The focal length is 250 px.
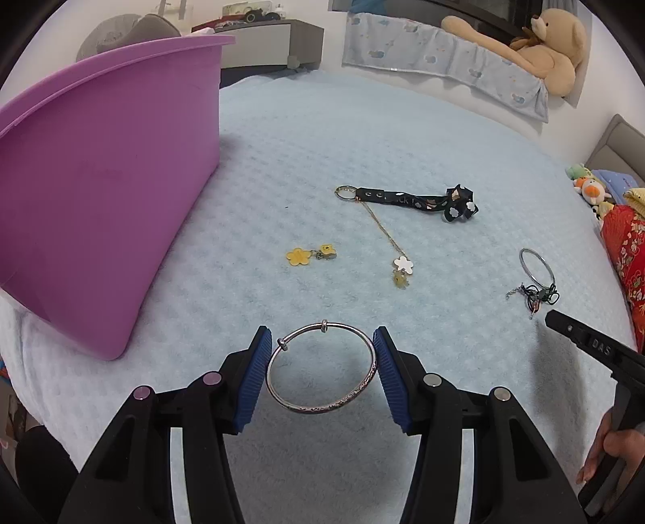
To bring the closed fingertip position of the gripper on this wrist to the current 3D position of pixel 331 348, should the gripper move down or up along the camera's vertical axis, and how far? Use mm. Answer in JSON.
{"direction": "down", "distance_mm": 20}

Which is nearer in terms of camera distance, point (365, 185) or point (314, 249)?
point (314, 249)

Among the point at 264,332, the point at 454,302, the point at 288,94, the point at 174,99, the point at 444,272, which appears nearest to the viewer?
the point at 264,332

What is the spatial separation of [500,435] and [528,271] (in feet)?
0.949

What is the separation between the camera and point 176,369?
0.464ft

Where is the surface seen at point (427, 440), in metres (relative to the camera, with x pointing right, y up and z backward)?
(0.026, -0.043, -0.047)

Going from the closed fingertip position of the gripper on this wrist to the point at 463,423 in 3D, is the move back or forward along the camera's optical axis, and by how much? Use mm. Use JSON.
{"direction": "back", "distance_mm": 73}

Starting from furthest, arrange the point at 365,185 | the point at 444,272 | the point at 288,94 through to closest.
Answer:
the point at 288,94 → the point at 365,185 → the point at 444,272

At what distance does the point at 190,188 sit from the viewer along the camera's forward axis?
0.225 m

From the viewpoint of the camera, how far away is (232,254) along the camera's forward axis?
8.21 inches

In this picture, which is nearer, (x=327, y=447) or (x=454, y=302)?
(x=327, y=447)

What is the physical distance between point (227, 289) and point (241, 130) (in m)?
0.335

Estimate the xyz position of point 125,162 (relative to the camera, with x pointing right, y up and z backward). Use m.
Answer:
(-0.127, 0.068, -0.109)

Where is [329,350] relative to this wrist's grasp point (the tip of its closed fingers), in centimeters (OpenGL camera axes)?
(0.5, -2.2, -3.5)

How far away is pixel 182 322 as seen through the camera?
0.164m

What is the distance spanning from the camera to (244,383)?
7.4cm

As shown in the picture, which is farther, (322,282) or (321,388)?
(322,282)

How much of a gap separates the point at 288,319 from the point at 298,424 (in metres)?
0.076

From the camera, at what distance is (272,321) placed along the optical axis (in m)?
0.174

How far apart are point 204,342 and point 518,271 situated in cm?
33.7

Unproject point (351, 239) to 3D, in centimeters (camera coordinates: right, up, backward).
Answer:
(2.7, 2.9, -23.3)

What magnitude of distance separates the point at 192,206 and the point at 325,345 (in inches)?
8.19

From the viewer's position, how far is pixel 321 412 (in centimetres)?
9.7

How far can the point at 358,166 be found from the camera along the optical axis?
32.3 centimetres

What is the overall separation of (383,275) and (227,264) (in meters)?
0.135

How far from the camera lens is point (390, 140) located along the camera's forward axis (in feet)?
1.312

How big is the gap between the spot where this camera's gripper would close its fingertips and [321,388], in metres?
0.046
